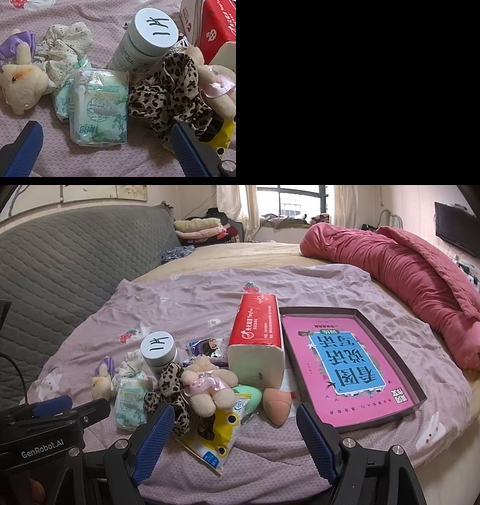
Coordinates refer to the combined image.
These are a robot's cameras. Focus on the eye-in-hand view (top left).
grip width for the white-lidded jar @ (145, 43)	4.7 centimetres
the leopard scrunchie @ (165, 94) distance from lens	19.9 centimetres
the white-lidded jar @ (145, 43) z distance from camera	19.1 centimetres
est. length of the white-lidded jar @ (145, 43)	7.7 centimetres
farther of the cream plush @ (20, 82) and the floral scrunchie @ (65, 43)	The floral scrunchie
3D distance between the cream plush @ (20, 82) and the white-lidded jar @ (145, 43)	13.0 centimetres
